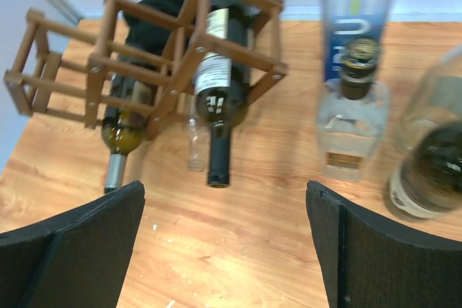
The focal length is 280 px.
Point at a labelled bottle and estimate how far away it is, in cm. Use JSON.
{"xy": [354, 102], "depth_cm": 24.7}
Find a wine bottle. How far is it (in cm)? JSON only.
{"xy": [221, 83], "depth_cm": 34.0}
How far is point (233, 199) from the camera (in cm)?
48.3
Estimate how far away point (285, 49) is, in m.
0.558
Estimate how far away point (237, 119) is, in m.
0.355
